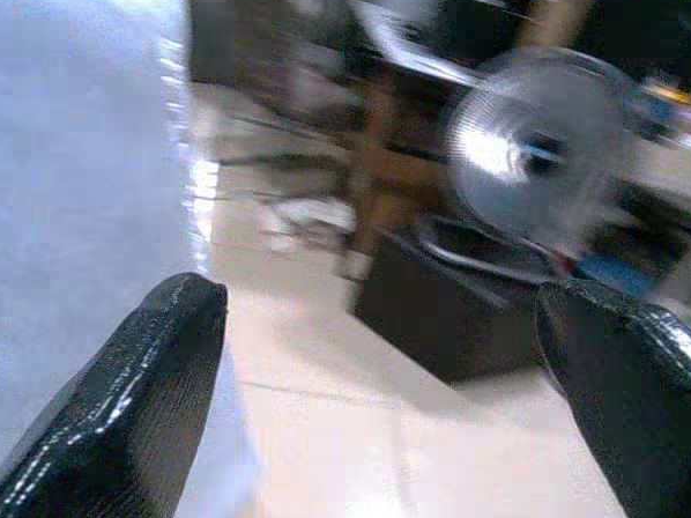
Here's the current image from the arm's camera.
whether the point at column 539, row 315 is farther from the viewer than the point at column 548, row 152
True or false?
False

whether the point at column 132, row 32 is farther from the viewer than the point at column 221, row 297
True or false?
True

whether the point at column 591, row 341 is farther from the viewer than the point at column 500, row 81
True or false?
False

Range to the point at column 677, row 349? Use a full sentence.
The depth at the point at column 677, row 349 is 6.9 cm.

